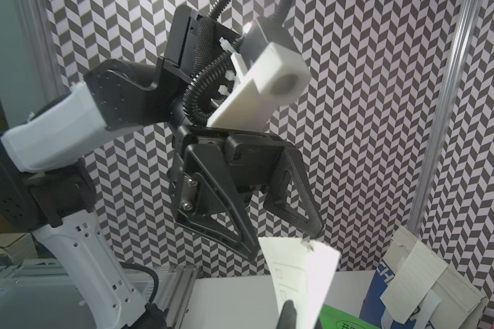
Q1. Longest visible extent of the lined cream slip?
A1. about 0.136m

